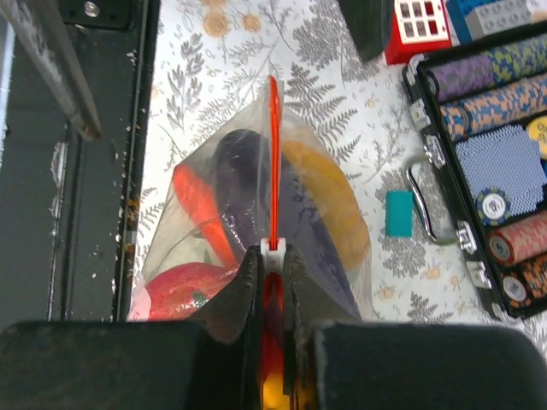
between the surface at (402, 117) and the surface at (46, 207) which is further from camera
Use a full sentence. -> Of the surface at (402, 117) and the surface at (46, 207), the camera is farther from the surface at (402, 117).
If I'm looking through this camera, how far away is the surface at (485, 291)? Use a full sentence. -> In this image, the depth of the surface at (485, 291) is roughly 15.3 inches.
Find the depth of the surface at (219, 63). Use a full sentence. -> The depth of the surface at (219, 63) is 15.9 inches.
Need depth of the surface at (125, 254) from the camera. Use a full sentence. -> The surface at (125, 254) has a depth from the camera of 14.9 inches.
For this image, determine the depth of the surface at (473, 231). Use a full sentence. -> The surface at (473, 231) sits 14.9 inches from the camera.
